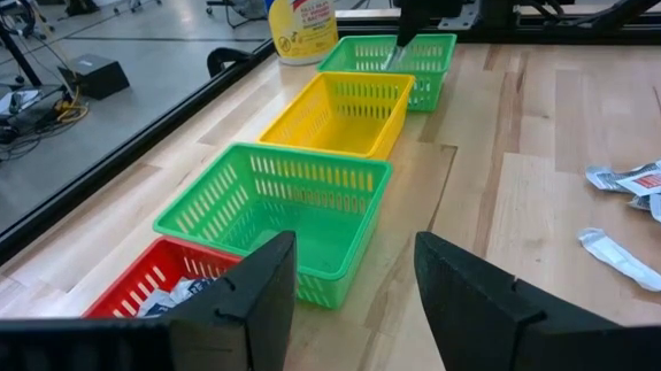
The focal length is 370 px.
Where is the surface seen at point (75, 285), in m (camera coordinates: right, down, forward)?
(-0.217, 0.085, 0.310)

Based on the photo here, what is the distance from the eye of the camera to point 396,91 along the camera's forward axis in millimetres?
405

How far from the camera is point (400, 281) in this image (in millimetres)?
270

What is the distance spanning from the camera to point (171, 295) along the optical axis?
0.743 ft

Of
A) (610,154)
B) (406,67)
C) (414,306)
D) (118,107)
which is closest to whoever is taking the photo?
(414,306)

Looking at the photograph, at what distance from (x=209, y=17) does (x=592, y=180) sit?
4.488 meters

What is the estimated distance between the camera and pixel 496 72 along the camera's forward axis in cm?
49.2

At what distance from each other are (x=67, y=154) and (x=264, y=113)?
2331 mm

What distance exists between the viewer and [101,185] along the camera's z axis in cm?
41.5

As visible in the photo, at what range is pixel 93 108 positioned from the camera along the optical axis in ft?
8.927

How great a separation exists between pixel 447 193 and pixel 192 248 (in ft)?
0.711

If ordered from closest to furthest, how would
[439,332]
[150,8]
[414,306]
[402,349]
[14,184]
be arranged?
[439,332]
[402,349]
[414,306]
[14,184]
[150,8]

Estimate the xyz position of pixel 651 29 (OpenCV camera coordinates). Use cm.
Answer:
(41.6, -20.3, 48.6)

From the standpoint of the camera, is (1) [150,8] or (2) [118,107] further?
(1) [150,8]

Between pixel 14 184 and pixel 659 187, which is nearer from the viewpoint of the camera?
pixel 659 187

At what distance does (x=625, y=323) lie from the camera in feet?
0.743

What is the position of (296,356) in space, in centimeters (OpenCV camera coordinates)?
(-2.2, 11.0, 23.9)

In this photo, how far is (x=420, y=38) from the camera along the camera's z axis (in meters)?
0.479

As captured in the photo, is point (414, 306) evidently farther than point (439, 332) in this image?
Yes

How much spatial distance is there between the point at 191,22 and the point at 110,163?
13.870 feet

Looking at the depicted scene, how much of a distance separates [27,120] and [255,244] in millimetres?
3072

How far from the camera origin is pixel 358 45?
51.3cm

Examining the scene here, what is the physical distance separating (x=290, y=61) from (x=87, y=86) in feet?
9.460
